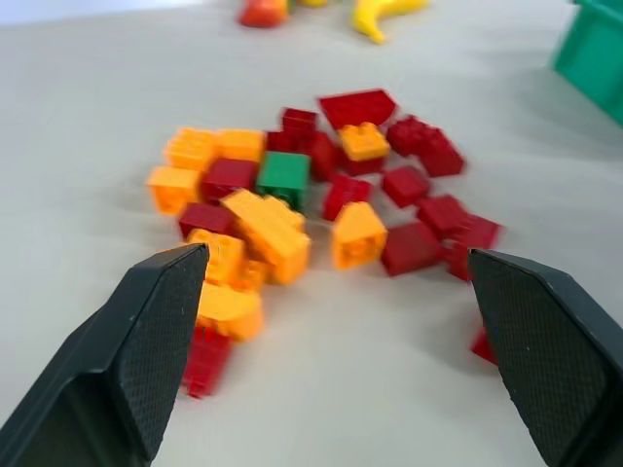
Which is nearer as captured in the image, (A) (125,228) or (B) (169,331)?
(B) (169,331)

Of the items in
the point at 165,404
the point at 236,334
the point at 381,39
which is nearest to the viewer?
the point at 165,404

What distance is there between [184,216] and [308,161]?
3.81 inches

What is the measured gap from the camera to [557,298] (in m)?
0.07

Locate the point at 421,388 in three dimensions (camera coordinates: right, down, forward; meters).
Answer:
(0.057, 0.080, 0.197)

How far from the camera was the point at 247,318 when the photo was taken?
0.20 m

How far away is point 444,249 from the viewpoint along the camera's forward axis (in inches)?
9.82

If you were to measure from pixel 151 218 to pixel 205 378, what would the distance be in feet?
0.45

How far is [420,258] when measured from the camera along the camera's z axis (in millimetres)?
241

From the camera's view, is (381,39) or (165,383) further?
(381,39)

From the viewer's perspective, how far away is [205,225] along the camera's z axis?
0.23m

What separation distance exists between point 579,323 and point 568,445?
0.071 ft

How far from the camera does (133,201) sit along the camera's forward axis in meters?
0.29

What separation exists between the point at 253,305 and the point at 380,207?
13.3cm

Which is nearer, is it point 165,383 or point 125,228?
point 165,383

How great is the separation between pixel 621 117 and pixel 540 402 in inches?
16.92

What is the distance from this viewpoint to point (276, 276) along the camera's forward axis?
23.5 centimetres

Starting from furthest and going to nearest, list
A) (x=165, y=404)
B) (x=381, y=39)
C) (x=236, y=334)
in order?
1. (x=381, y=39)
2. (x=236, y=334)
3. (x=165, y=404)

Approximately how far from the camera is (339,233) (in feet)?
0.76

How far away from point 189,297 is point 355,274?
167 mm

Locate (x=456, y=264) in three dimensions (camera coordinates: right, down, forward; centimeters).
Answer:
(9.2, 1.8, 24.3)

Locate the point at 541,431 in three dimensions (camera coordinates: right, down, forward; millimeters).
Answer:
(44, 37, 72)

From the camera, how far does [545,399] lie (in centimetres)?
7.1
